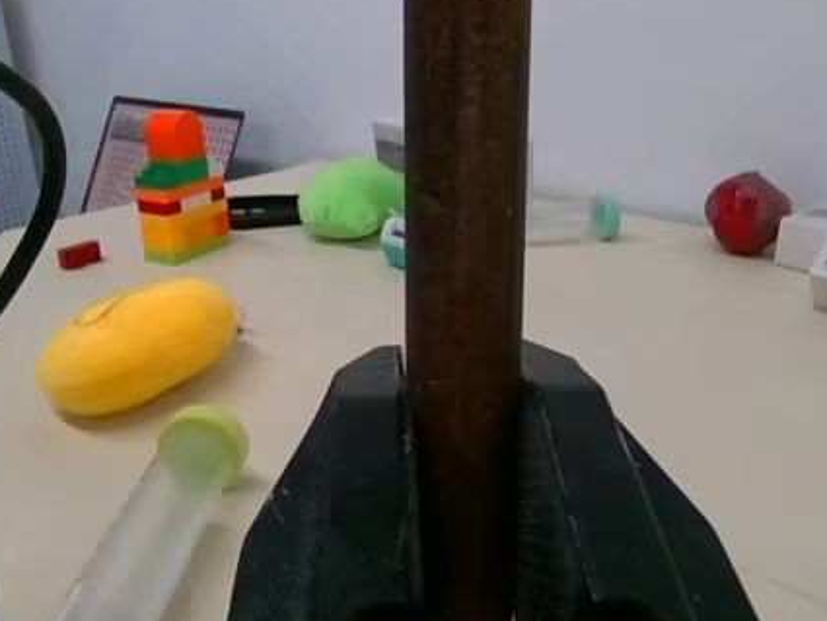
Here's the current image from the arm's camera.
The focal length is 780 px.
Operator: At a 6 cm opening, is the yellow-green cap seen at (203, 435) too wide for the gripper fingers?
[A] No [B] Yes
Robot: [A]
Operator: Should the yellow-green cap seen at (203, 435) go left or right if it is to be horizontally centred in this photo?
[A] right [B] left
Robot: [A]
